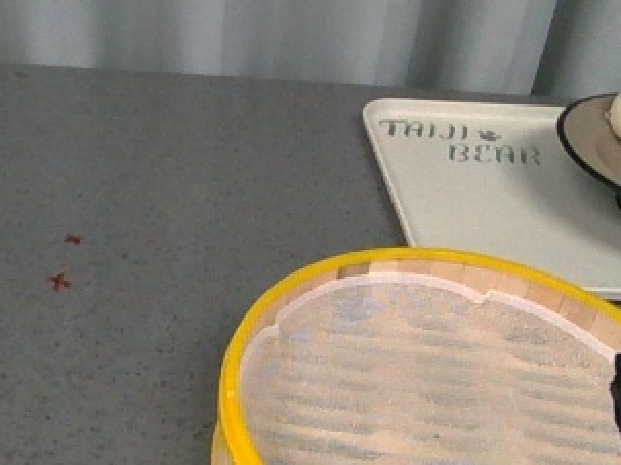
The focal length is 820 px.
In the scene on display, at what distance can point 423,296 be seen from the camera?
46.1 centimetres

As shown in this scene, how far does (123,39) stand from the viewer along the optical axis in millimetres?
786

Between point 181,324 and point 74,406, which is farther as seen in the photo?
point 181,324

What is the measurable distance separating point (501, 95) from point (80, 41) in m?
0.411

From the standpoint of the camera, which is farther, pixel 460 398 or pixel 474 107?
pixel 474 107

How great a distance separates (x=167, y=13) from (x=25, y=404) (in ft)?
1.534

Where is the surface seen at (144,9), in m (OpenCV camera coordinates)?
(-0.160, -0.216, 0.770)

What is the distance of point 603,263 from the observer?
23.14 inches

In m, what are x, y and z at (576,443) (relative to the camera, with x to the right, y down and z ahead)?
(0.122, 0.098, 0.403)

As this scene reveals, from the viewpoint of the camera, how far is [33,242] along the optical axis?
524mm

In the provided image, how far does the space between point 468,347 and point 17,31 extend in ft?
1.785

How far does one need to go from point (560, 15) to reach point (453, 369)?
49.9 centimetres

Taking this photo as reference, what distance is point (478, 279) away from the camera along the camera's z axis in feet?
1.516

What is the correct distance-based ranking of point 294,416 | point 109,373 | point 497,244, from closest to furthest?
point 294,416
point 109,373
point 497,244

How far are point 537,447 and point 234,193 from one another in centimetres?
29.6

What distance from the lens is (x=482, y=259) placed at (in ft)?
1.522

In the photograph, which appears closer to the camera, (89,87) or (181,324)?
(181,324)

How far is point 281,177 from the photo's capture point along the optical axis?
64.0 cm

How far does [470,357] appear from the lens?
44.3cm

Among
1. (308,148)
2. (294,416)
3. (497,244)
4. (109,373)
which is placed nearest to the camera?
(294,416)

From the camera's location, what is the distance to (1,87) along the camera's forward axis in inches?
28.96

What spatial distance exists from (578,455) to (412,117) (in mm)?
413

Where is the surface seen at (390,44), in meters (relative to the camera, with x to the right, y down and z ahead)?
(0.074, -0.179, 0.789)
